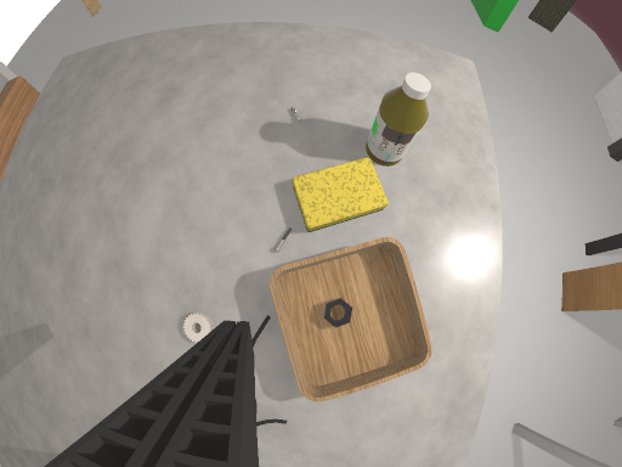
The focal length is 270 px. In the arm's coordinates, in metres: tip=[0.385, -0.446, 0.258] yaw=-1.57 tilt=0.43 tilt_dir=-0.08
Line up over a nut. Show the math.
Nut: at (345, 316)
Where the gripper would land: (287, 306)
Gap right in the picture ~ 0.073 m
Gap up in the picture ~ -0.014 m
Picture right, in the arm's axes = (cos(yaw), sin(yaw)) = (cos(-1.57), sin(-1.57)) = (0.001, -1.000)
Picture up, in the arm's axes = (-sin(yaw), cos(yaw)) = (1.000, 0.001)
Move = gap right * picture right + gap up * picture up = 0.073 * (0.001, -1.000) + (-0.014) * (1.000, 0.001) = (-0.014, -0.073) m
Goal = tip + move = (0.385, -0.446) + (-0.014, -0.073) = (0.371, -0.519) m
Distance to move = sqrt((-0.014)**2 + (-0.073)**2) = 0.074 m
Lined up before the move (within 0.02 m)? 0.074 >= 0.02, so no
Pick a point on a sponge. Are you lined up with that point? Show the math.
Sponge: at (339, 193)
Where the gripper would land: (287, 306)
Gap right in the picture ~ 0.070 m
Gap up in the picture ~ 0.142 m
Picture right, in the arm's axes = (cos(yaw), sin(yaw)) = (cos(-1.57), sin(-1.57)) = (0.001, -1.000)
Picture up, in the arm's axes = (-sin(yaw), cos(yaw)) = (1.000, 0.001)
Move = gap right * picture right + gap up * picture up = 0.070 * (0.001, -1.000) + 0.142 * (1.000, 0.001) = (0.142, -0.070) m
Goal = tip + move = (0.385, -0.446) + (0.142, -0.070) = (0.527, -0.516) m
Distance to move = sqrt(0.142**2 + (-0.070)**2) = 0.158 m
Lined up (within 0.02 m)? 0.158 >= 0.02, so no
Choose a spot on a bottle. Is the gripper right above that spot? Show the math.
Bottle: at (399, 121)
Where the gripper would land: (287, 306)
Gap right in the picture ~ 0.133 m
Gap up in the picture ~ 0.201 m
Picture right, in the arm's axes = (cos(yaw), sin(yaw)) = (cos(-1.57), sin(-1.57)) = (0.001, -1.000)
Picture up, in the arm's axes = (-sin(yaw), cos(yaw)) = (1.000, 0.001)
Move = gap right * picture right + gap up * picture up = 0.133 * (0.001, -1.000) + 0.201 * (1.000, 0.001) = (0.201, -0.133) m
Goal = tip + move = (0.385, -0.446) + (0.201, -0.133) = (0.586, -0.579) m
Distance to move = sqrt(0.201**2 + (-0.133)**2) = 0.241 m
Lined up (within 0.02 m)? 0.241 >= 0.02, so no
